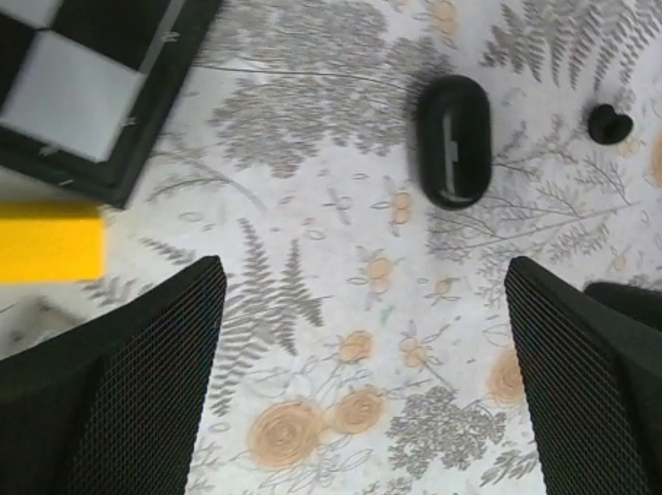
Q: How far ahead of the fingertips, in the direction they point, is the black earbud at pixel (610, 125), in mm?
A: It's 175 mm.
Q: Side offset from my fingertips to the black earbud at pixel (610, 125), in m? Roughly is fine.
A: Approximately 0.14 m to the right.
